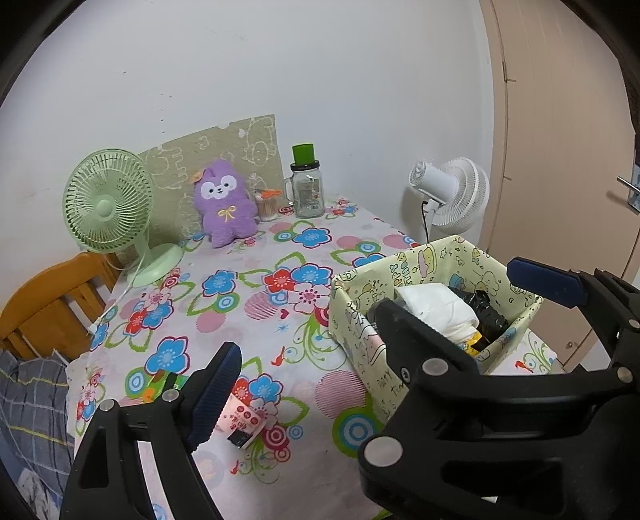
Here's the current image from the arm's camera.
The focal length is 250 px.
[request] distance camera the white fan at pixel 452,192
Measure in centimetres. Round it.
[reply] 70 centimetres
[request] Let me know the depth of the small pink packet at pixel 246,426. Measure in centimetres. Round it.
[reply] 22 centimetres
[request] Could you estimate how far the box at pixel 352,308 is from the camera? Measure in centimetres. Round it.
[reply] 21 centimetres
[request] I want to know how far point 445,262 is from the camera. Measure in centimetres. Round it.
[reply] 31 centimetres
[request] Of the purple plush toy at pixel 226,204 and the flowered bench at pixel 248,288, which one is farther from the camera?
[reply] the purple plush toy
[request] Does point 372,354 or point 239,415 sit farther from the camera?
[reply] point 239,415
[request] For this image, is the camera closer to point 351,303 or not, when compared with point 299,81? Answer yes or no.
[reply] yes
[request] Give the depth of point 505,341 relative to the camera. Measure in centimetres. Round it.
[reply] 16 centimetres
